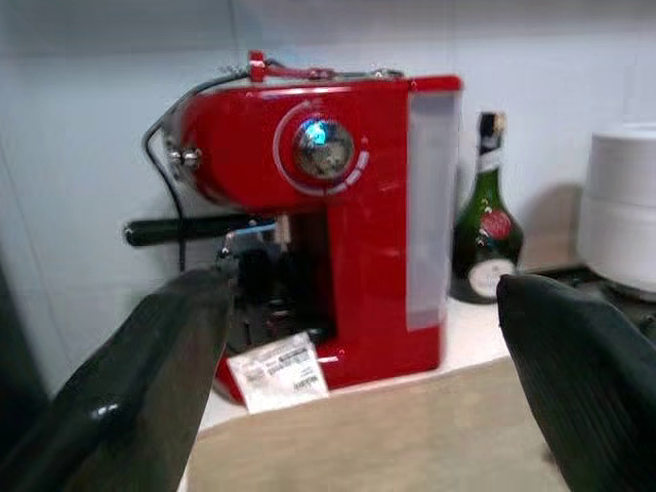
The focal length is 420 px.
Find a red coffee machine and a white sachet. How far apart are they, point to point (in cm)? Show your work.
Red coffee machine: pixel (339, 204), depth ≈ 35.3 cm
White sachet: pixel (276, 369), depth ≈ 37.7 cm
Difference in the image plane ≈ 15.6 cm
Depth difference = 37.7 - 35.3 = 2.4 cm
Straight-line distance = sqrt(difference in the image plane^2 + depth difference^2) = sqrt(15.6^2 + 2.4^2) = 15.8 cm
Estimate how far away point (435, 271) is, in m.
0.40
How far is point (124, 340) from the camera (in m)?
0.06
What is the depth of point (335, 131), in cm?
32.4
